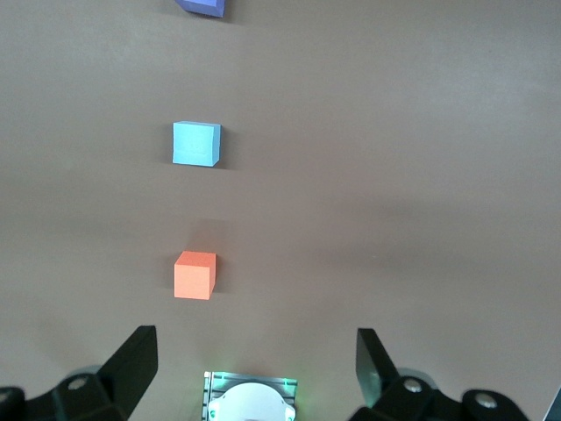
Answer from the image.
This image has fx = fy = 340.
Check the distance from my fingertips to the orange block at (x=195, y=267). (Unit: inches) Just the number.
16.9
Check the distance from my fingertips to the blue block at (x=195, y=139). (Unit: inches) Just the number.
15.6
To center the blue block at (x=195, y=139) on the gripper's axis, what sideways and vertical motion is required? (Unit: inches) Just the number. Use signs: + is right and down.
[-4.5, -5.0]
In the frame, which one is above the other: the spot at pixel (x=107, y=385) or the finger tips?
the finger tips
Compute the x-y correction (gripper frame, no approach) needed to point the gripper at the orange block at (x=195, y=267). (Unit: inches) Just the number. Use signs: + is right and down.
[-5.2, 3.2]
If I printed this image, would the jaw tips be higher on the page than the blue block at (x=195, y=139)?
no
